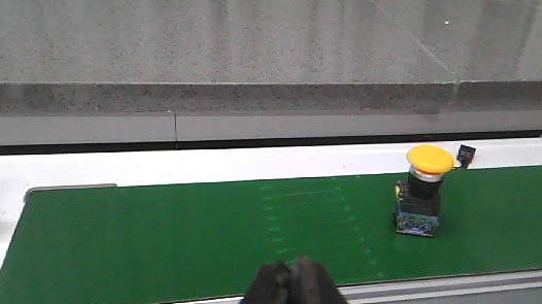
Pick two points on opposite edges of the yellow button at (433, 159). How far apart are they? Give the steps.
Actual size ≈ 4.0 cm
Edge pixels: (407, 153), (453, 165)
Size in the image = √((453 − 407)² + (165 − 153)²) = 48 px
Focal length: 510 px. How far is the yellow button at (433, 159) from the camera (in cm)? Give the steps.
Depth = focal length × actual size ÷ size in the image = 510 × 4.0 ÷ 48 = 42.5 cm
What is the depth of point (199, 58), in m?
0.685
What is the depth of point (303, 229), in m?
0.451
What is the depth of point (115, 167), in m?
0.626
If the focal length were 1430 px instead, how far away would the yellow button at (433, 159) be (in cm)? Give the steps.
Depth = focal length × actual size ÷ size in the image = 1430 × 4.0 ÷ 48 = 119.2 cm
